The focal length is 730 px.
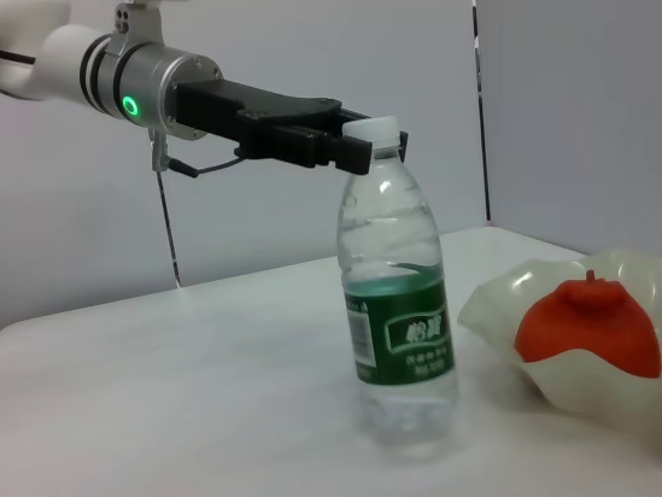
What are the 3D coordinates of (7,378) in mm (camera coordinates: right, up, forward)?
(-277, -111, 636)

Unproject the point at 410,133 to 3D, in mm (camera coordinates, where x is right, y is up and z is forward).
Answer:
(98, 142, 897)

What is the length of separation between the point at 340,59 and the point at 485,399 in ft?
1.617

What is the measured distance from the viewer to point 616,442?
42.4 cm

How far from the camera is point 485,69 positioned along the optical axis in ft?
2.911

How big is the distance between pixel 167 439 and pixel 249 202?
0.418 metres

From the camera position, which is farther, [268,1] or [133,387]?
[268,1]

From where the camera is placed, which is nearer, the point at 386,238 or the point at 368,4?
the point at 386,238

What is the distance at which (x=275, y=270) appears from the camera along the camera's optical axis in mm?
861

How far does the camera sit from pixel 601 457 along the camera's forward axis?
41.1 centimetres

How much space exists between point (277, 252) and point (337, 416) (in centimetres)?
42.1

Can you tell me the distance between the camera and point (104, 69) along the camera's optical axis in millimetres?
473

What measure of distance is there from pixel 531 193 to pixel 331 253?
0.252 metres

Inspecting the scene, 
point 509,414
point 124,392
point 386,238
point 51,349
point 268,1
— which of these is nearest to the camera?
point 386,238

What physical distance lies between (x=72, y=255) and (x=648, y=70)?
61.8 cm

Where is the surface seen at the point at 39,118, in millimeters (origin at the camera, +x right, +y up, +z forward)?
(-311, 138, 785)

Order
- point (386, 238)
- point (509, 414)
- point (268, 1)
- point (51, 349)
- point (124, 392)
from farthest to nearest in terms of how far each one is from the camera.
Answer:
1. point (268, 1)
2. point (51, 349)
3. point (124, 392)
4. point (509, 414)
5. point (386, 238)

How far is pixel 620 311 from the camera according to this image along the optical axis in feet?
1.530

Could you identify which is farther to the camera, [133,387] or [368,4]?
[368,4]

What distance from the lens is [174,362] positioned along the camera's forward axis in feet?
2.051

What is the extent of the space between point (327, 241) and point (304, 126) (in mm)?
483

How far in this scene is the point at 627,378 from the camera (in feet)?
1.277

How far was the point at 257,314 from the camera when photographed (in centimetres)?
72.1
